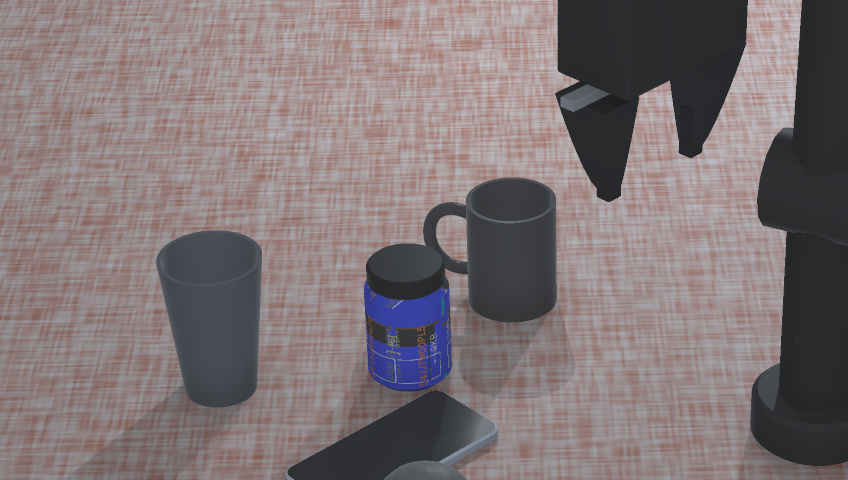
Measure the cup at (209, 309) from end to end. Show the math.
True size ≈ 12.5 cm
Opposite edges: (209, 231), (209, 406)
Size in the image = 406 − 231 = 175 px
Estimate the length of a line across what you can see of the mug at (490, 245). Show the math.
True size ≈ 10.4 cm
Opposite edges: (490, 180), (490, 318)
Size in the image = 318 − 180 = 138 px
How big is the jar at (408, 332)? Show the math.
True size ≈ 10.6 cm
Opposite edges: (405, 243), (410, 391)
Size in the image = √((410 − 405)² + (391 − 243)²) = 148 px
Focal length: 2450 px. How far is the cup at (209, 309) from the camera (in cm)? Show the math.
Distance from the camera = focal length × true size / size in the image = 2450 × 12.5 / 175 = 175.0 cm
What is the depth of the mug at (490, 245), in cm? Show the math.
Distance from the camera = focal length × true size / size in the image = 2450 × 10.4 / 138 = 184.6 cm
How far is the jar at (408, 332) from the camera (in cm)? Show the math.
Distance from the camera = focal length × true size / size in the image = 2450 × 10.6 / 148 = 175.5 cm
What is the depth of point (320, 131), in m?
2.10
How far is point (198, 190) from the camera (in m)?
2.02
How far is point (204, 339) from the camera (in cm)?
171.9
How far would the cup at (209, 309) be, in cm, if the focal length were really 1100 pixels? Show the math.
Distance from the camera = focal length × true size / size in the image = 1100 × 12.5 / 175 = 78.6 cm
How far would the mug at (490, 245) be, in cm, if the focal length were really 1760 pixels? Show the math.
Distance from the camera = focal length × true size / size in the image = 1760 × 10.4 / 138 = 132.6 cm
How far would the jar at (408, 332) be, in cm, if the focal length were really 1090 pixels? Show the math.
Distance from the camera = focal length × true size / size in the image = 1090 × 10.6 / 148 = 78.1 cm
